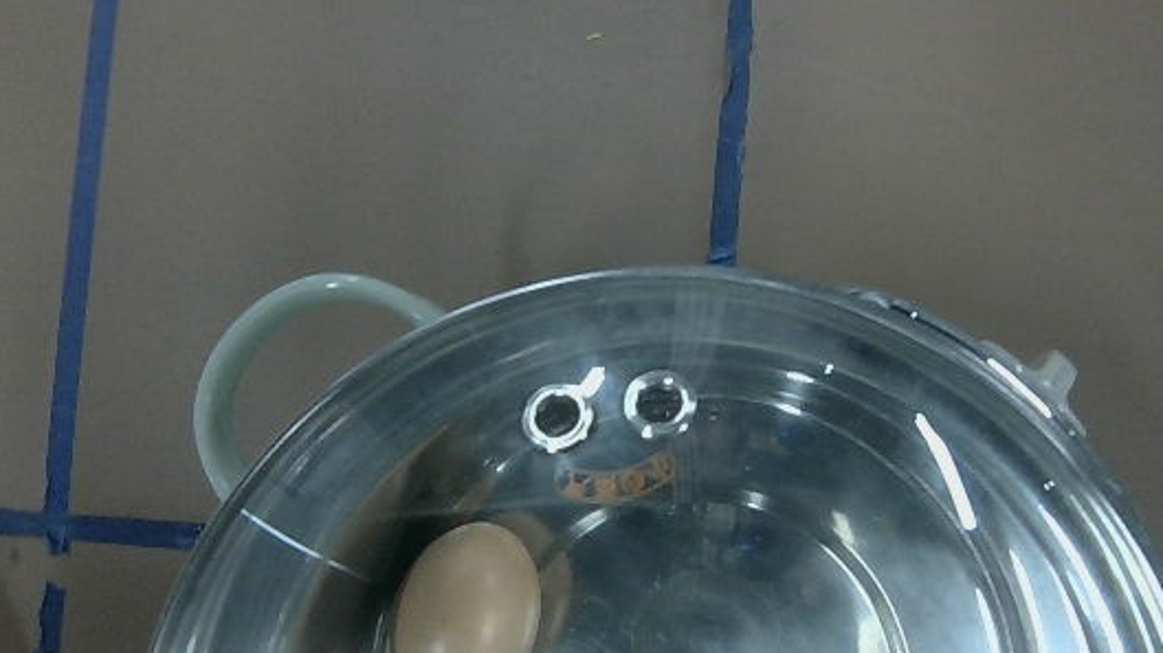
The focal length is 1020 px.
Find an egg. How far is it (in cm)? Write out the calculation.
Position in the image: (469, 594)
Edge pixels: (394, 621), (539, 621)
Span in the image = 539 - 394 = 145 px
True span ≈ 4.1 cm
Depth = focal length · true span / span in the image = 1020 · 4.1 / 145 = 28.8 cm
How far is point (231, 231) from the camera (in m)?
0.384
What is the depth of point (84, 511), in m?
0.382
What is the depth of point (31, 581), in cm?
38.1
